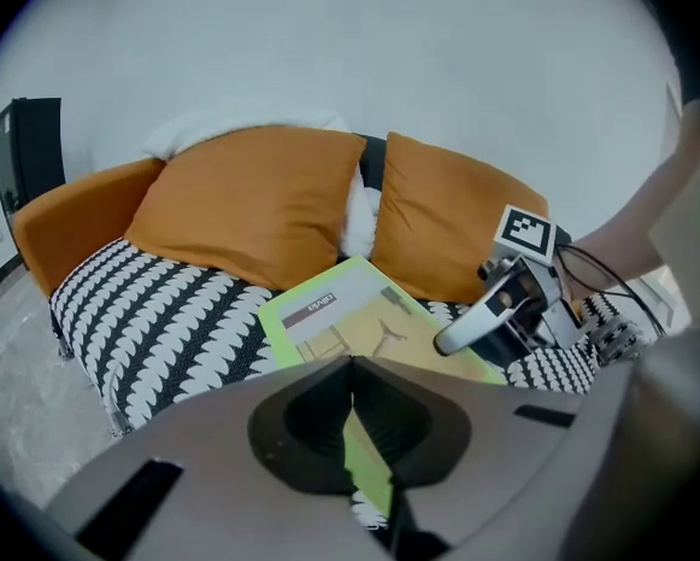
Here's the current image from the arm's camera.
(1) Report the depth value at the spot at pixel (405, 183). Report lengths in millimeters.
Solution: Its depth is about 355 mm.
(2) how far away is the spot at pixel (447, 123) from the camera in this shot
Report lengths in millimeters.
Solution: 401 mm, roughly.
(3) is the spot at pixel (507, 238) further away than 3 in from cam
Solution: yes
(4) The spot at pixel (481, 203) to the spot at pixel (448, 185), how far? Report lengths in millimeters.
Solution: 84 mm or so.
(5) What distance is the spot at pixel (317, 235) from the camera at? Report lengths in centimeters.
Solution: 27.8 cm from the camera.
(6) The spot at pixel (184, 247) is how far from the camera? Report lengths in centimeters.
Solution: Somewhere near 24.1 cm.
